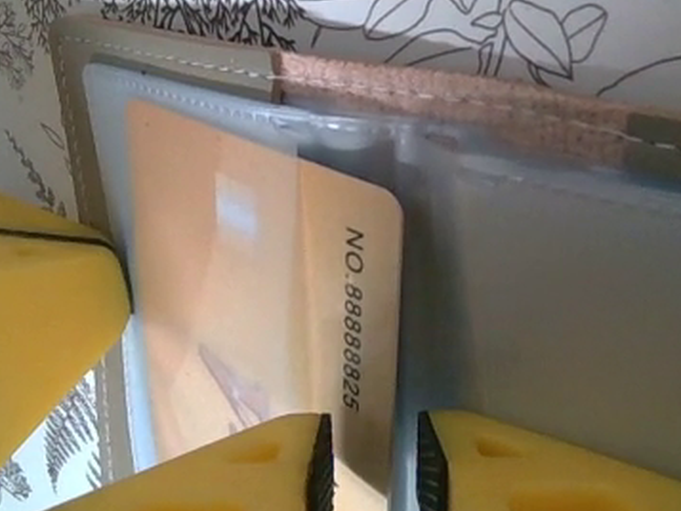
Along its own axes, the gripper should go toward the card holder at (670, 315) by 0.029 m to the right and 0.026 m up.
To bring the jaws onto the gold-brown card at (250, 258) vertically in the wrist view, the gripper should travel 0.012 m up.
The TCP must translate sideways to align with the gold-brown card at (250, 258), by 0.019 m to the left.
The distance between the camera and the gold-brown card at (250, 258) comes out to 0.111 m.
